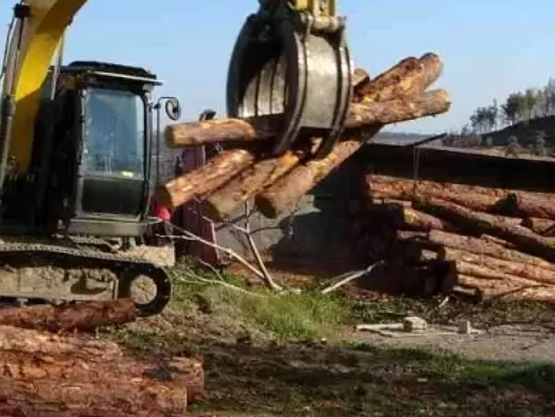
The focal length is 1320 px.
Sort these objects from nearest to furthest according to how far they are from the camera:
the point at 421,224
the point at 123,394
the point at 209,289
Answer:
the point at 123,394, the point at 209,289, the point at 421,224

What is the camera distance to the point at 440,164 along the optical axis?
1887cm

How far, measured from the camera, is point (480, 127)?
59181mm

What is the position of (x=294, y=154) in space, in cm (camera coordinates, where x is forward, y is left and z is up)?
(820, -10, 33)

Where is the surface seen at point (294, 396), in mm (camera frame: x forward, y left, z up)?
(9618, -120, -1356)

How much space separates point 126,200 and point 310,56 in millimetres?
4481

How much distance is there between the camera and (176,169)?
1495 cm

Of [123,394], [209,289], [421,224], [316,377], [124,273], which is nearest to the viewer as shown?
[123,394]

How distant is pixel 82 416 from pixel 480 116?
55007 mm

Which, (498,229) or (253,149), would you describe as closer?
(253,149)

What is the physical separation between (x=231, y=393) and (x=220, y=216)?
7.25ft

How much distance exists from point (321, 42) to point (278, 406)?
2625mm

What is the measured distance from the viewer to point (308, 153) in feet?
27.1

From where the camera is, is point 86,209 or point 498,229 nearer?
point 86,209

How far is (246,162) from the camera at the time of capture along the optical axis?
8.06 meters

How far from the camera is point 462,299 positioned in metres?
16.7

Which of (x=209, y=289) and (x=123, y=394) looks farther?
(x=209, y=289)

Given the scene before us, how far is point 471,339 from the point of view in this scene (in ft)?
46.4

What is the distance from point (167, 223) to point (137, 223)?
4.11ft

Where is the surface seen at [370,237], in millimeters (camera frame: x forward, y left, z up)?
(18490, -1282, -404)

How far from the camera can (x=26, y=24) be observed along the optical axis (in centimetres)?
1225

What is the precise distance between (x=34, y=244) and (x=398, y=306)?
5836mm

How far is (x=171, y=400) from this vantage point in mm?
7169
